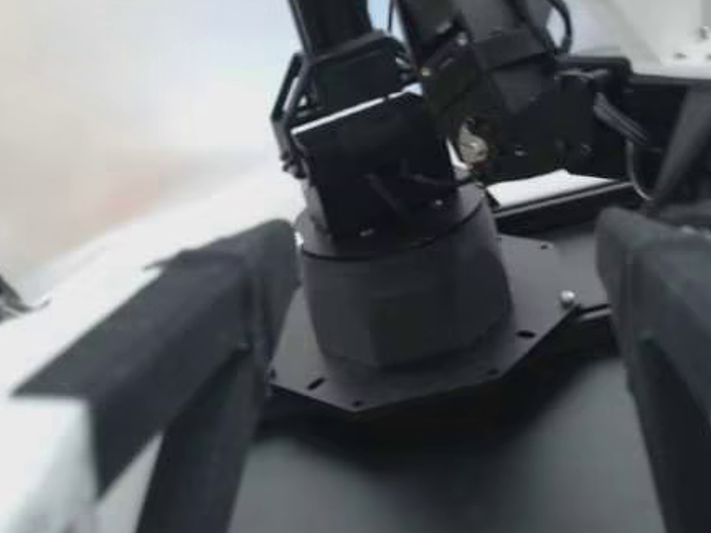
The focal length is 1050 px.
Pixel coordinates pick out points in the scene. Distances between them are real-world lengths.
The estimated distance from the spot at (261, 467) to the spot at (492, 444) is 13 centimeters.
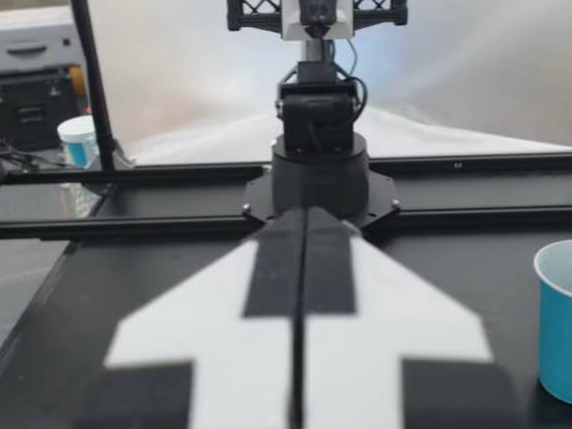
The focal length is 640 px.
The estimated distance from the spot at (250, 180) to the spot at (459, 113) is 35 centimeters.
